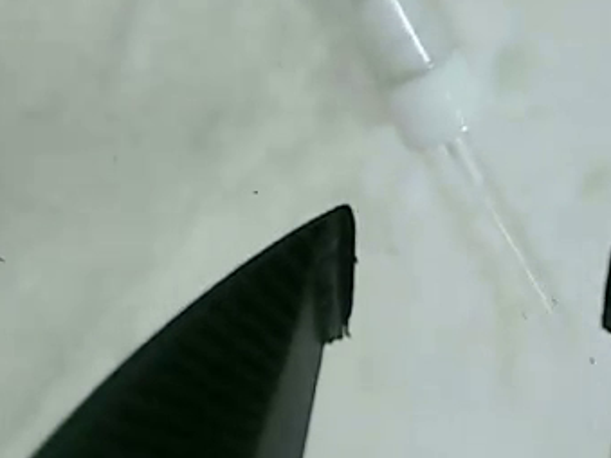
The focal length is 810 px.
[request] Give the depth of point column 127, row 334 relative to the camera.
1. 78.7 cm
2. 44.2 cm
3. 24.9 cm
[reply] 3. 24.9 cm
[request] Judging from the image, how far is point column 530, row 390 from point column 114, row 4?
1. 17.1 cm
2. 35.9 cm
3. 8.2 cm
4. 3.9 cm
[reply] 1. 17.1 cm
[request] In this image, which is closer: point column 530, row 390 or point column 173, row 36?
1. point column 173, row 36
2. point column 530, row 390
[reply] 1. point column 173, row 36
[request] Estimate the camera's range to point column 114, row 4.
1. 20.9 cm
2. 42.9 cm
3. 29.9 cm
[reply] 1. 20.9 cm
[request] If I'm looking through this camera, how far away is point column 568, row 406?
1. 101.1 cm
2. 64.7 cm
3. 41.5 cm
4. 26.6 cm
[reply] 4. 26.6 cm
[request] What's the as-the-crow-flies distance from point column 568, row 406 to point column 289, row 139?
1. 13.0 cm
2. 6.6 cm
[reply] 1. 13.0 cm
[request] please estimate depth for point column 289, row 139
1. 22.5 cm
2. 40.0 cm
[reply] 1. 22.5 cm
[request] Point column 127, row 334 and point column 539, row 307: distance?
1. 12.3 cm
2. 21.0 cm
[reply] 1. 12.3 cm
